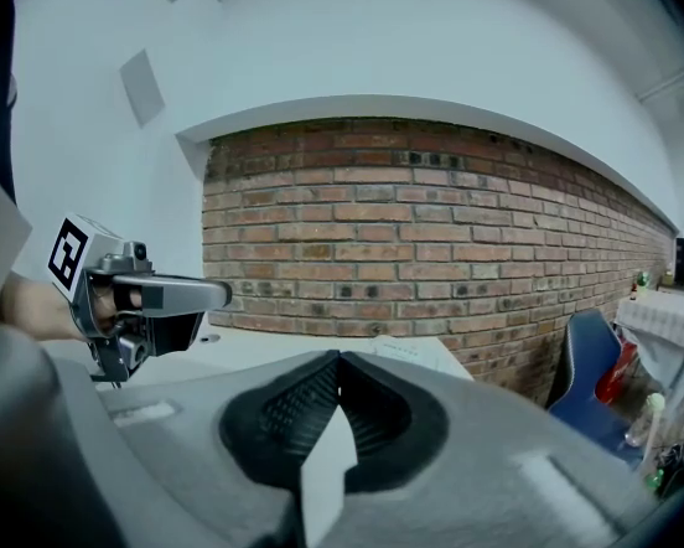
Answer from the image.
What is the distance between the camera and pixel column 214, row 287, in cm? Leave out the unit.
15.1
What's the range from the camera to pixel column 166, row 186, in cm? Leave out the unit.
41.8
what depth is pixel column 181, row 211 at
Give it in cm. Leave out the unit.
48.6
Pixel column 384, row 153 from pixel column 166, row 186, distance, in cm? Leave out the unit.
70.3
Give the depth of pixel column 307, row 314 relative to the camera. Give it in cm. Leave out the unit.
58.3
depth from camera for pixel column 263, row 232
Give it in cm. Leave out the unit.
56.0
